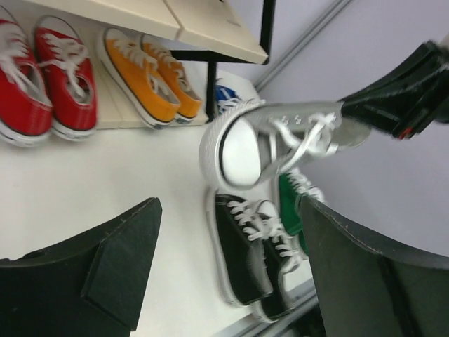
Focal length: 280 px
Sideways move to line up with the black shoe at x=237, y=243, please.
0.6 inches to the right
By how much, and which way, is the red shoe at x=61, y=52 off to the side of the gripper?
10.6 inches to the left
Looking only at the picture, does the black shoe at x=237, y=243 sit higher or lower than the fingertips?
lower
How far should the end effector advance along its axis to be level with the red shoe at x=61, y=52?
13.2 inches
